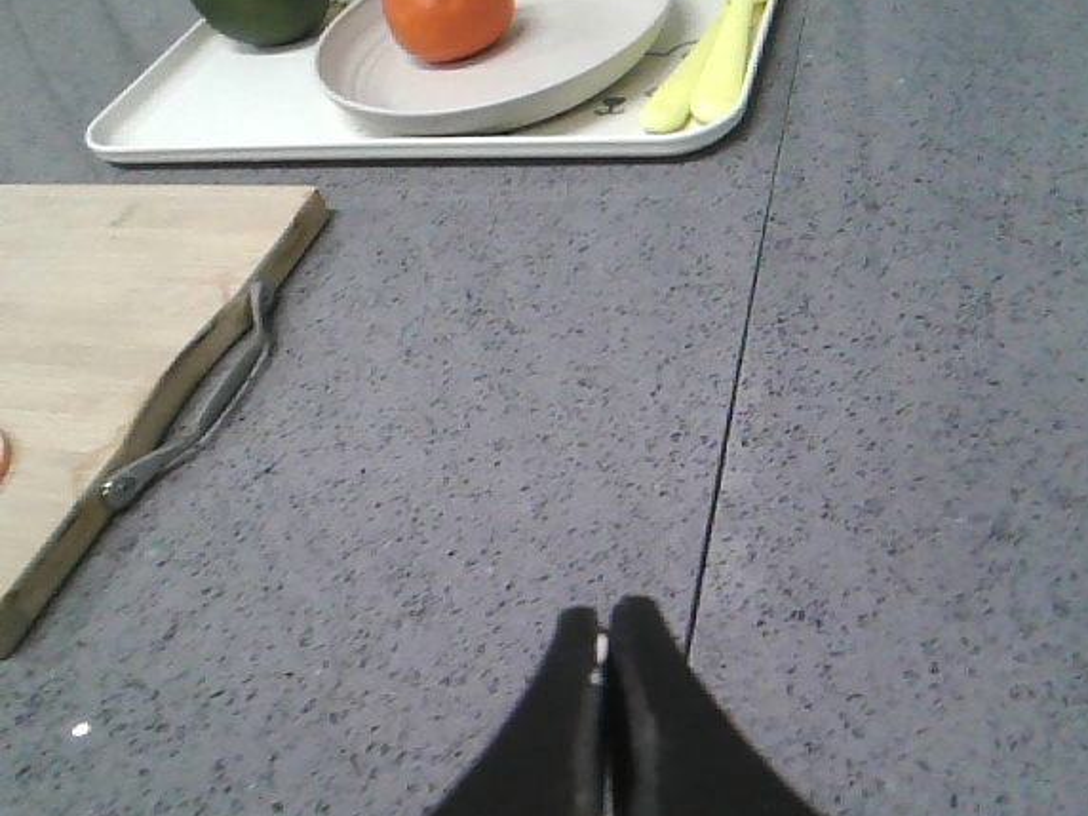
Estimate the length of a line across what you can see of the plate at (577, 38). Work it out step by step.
True size ~ 18.3 cm
Edge pixels: (316, 68), (645, 51)
Apparent size = sqrt((645 - 316)**2 + (68 - 51)**2) = 329 px
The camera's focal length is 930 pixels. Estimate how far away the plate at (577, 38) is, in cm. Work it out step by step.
Depth = focal length * true size / apparent size = 930 * 18.3 / 329 = 51.7 cm
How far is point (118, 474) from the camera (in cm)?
34.1
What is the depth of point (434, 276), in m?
0.411
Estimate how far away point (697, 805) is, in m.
0.071
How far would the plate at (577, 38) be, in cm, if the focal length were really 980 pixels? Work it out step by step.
Depth = focal length * true size / apparent size = 980 * 18.3 / 329 = 54.5 cm
